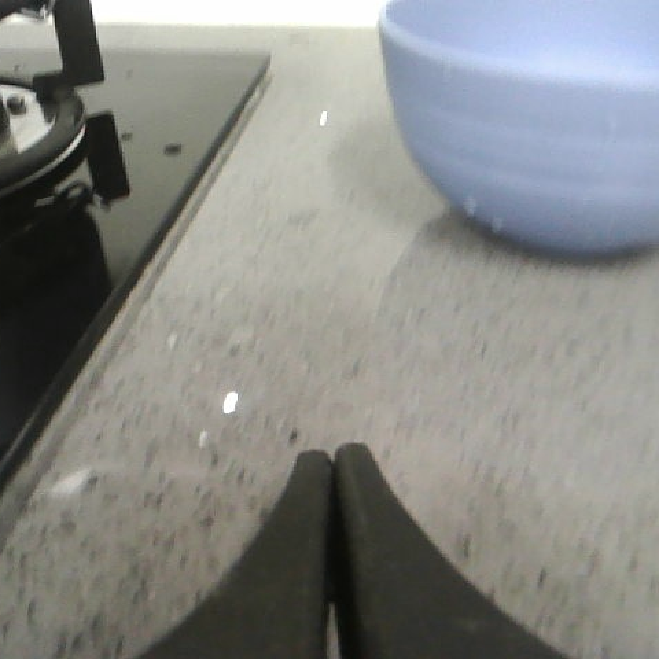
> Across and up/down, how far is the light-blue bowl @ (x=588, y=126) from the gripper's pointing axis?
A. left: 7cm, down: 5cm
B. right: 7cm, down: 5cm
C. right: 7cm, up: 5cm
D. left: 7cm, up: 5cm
C. right: 7cm, up: 5cm
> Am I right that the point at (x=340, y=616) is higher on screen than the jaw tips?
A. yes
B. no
B. no
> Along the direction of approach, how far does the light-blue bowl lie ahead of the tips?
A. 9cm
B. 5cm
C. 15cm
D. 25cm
A. 9cm
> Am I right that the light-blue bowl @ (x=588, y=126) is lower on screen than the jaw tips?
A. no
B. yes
A. no
